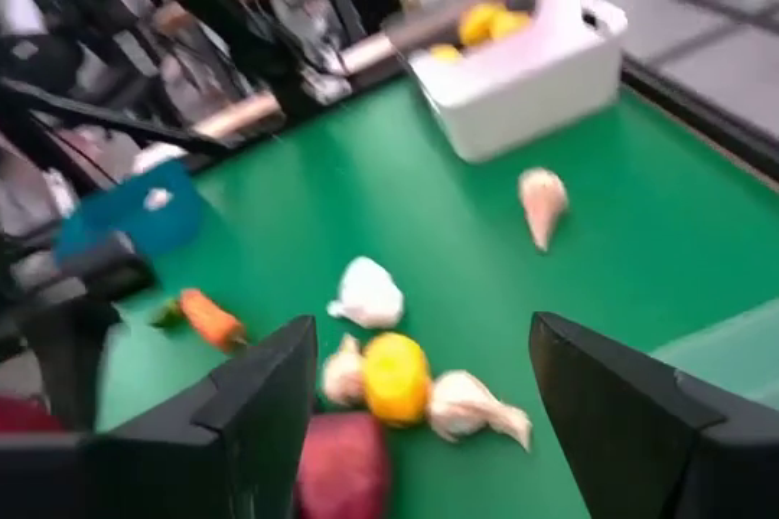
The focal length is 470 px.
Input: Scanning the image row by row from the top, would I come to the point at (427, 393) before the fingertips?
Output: no
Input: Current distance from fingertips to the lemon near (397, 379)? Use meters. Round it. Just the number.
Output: 0.23
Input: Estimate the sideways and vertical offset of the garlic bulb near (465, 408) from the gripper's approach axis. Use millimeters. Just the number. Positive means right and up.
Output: 50, -143
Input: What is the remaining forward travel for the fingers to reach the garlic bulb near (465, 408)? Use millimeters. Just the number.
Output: 154
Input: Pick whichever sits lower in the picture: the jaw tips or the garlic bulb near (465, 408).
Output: the garlic bulb near (465, 408)
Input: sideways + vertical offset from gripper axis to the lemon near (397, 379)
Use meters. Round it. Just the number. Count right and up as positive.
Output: 0.01, -0.14
